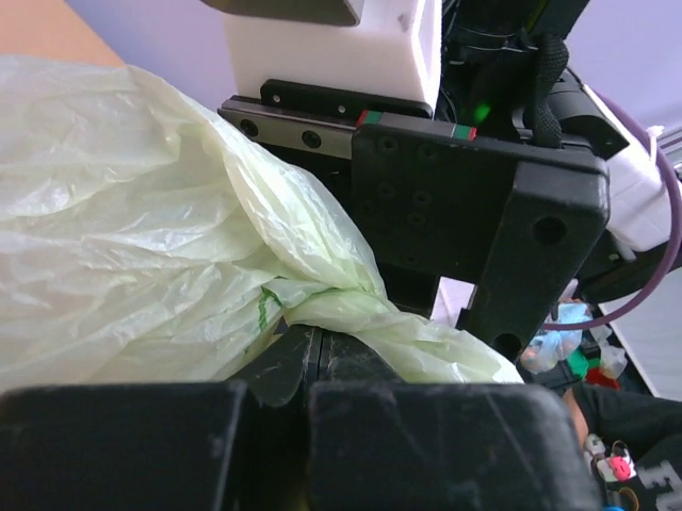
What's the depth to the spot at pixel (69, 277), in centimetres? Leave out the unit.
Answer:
11.3
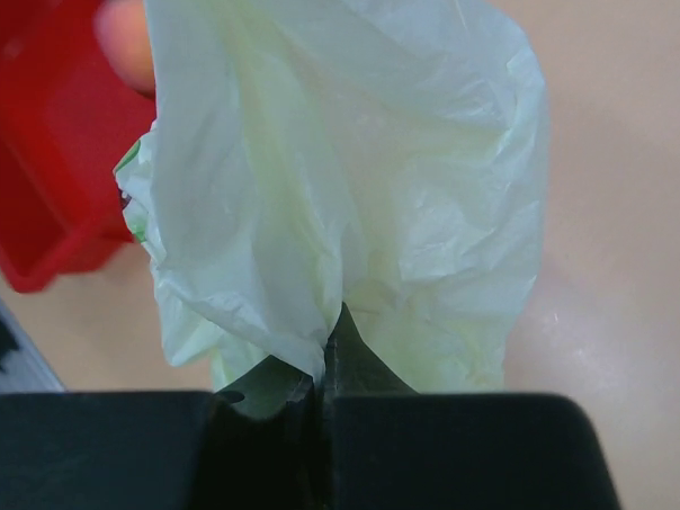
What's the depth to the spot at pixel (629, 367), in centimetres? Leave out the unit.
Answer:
30.4
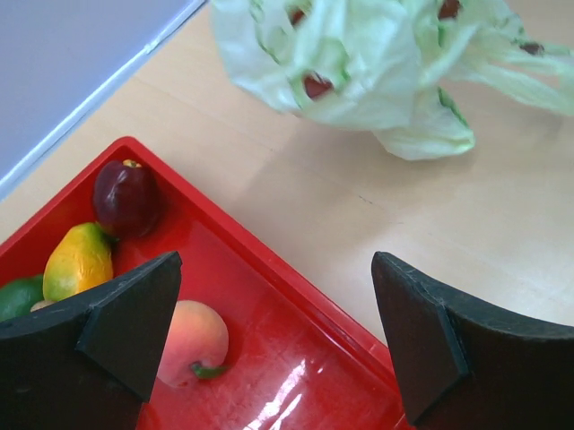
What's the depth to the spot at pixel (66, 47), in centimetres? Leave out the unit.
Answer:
51.1
